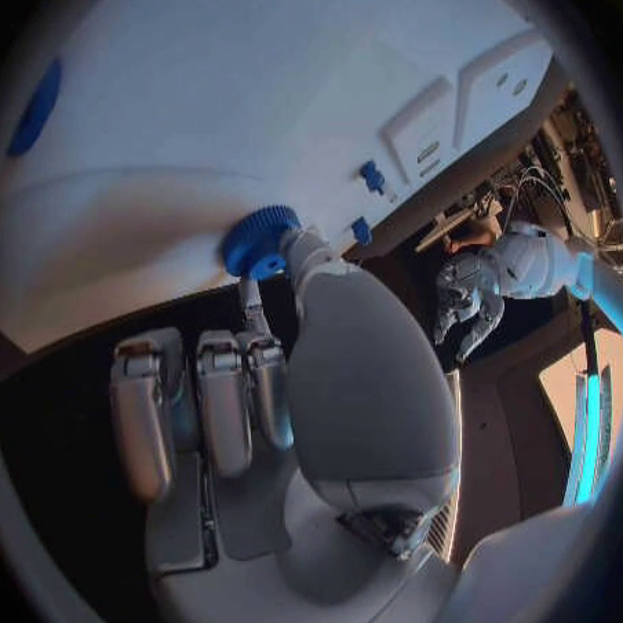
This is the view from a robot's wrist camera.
Does the camera see the gear at (258, 240) from a shorter distance than the point at (175, 214)? Reply YES or NO.
=> NO
Does the camera see the point at (365, 145) from a shorter distance than the point at (360, 221)? Reply YES or NO.
=> YES
Does the camera see the point at (232, 208) from a shorter distance than the point at (339, 237)? Reply YES or NO.
=> YES
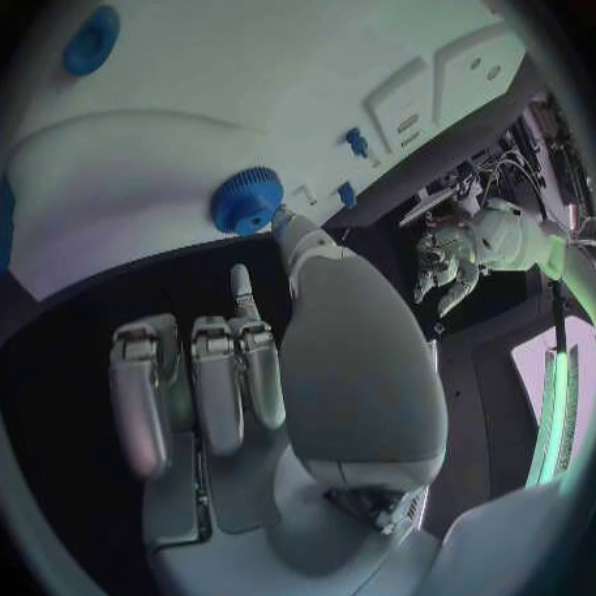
Does the camera see the point at (427, 153) from a shorter distance than the gear at (249, 200)? Reply YES or NO.
=> NO
Does the camera see the point at (176, 228) from a shorter distance than the point at (395, 178)? Reply YES or NO.
=> YES
Does the camera see the point at (341, 175) from a shorter distance than the point at (271, 164)? Reply YES or NO.
=> NO
